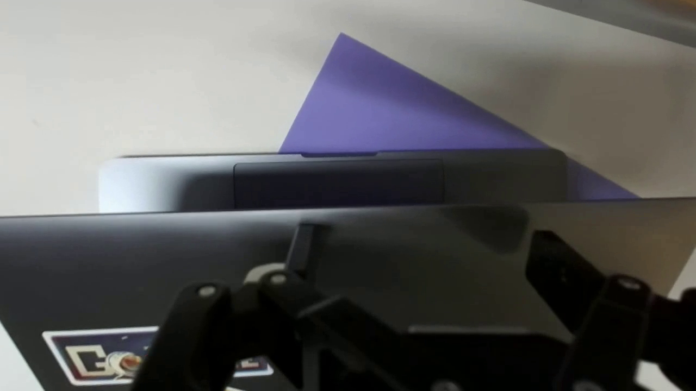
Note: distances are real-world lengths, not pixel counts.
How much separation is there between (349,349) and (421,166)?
0.195 m

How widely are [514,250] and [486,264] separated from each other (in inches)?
0.52

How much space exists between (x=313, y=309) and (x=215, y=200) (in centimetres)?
18.2

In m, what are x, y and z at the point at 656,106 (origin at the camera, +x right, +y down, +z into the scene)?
(0.215, -0.064, 0.280)

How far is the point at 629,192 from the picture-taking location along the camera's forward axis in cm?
28.0

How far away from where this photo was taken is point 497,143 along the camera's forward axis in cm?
27.3

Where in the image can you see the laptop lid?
(413,266)

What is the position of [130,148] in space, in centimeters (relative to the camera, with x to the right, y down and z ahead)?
(-14.2, -3.2, 25.9)

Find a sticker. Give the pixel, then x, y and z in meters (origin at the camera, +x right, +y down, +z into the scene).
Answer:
(100, 355), at (-0.113, 0.072, 0.182)

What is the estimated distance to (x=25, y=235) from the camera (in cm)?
15.2

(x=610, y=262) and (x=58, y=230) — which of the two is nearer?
(x=58, y=230)

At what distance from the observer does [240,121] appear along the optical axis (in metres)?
0.263

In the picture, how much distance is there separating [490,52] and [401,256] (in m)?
0.177

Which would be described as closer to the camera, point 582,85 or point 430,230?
point 430,230

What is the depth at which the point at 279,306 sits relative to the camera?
0.104m

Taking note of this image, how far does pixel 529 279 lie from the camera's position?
0.160 metres

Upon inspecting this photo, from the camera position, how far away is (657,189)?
28.1cm

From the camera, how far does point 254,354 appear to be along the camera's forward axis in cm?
11.6
